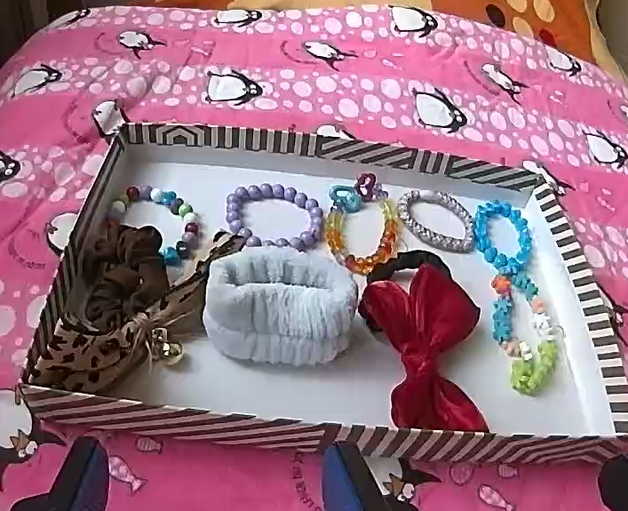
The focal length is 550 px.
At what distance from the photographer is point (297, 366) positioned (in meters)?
0.296

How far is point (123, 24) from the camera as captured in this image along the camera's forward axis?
53.3 centimetres

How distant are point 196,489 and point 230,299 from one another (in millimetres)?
94

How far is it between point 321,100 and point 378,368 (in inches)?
10.78

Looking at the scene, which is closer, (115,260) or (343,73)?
(115,260)

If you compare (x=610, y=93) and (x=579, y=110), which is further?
(x=610, y=93)

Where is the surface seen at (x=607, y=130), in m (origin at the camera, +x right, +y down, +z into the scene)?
(0.329, -0.145, 0.537)

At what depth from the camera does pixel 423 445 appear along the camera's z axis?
0.250m

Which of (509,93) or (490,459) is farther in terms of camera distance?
(509,93)

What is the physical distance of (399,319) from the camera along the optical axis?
288 millimetres

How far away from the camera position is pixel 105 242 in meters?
0.316

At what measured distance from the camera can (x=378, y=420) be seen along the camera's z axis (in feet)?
0.923

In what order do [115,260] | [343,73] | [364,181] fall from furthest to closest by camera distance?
1. [343,73]
2. [364,181]
3. [115,260]

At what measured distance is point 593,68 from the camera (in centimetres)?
60.4

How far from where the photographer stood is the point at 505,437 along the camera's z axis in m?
0.243

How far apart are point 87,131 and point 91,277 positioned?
0.165 meters

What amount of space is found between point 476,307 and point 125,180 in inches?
9.98

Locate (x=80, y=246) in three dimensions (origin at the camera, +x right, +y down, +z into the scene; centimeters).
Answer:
(-13.7, -0.7, 30.4)

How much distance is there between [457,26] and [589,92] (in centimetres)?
17.3

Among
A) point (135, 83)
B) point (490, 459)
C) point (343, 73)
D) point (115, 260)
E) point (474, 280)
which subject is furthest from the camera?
point (343, 73)

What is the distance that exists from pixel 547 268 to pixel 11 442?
1.213ft

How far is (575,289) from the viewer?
350 mm

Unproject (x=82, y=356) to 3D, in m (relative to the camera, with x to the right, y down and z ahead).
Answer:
(-0.105, 0.045, 0.231)
